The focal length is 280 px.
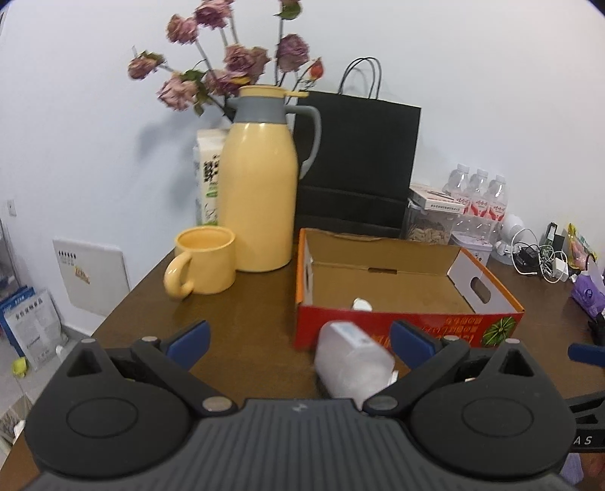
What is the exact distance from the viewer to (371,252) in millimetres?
519

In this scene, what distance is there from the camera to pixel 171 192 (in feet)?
2.376

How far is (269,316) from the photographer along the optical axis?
388 mm

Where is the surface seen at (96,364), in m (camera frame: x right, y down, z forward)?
(-0.070, 0.039, 0.073)

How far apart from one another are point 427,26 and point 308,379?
781 mm

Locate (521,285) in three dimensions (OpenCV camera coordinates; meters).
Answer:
(0.538, 0.081, 0.532)

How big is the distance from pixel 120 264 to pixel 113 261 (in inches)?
1.30

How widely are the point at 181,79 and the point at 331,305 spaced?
0.465 meters

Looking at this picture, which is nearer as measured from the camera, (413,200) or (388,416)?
(388,416)

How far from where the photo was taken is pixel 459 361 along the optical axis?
80 mm

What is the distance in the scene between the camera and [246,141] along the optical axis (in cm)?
41.0

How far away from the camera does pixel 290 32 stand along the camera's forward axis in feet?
1.714

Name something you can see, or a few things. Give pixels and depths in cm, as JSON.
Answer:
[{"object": "yellow thermos", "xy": [257, 196], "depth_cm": 43.8}, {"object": "yellow mug", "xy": [204, 261], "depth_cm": 39.2}, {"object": "open cardboard box", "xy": [435, 323], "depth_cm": 30.5}, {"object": "black paper bag", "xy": [356, 162], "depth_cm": 54.8}, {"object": "white translucent container", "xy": [352, 363], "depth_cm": 22.1}]

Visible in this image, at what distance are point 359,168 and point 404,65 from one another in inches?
11.96

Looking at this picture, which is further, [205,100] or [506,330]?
[205,100]

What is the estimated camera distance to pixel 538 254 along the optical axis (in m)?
0.607

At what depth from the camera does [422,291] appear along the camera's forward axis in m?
0.478

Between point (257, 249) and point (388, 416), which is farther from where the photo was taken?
point (257, 249)
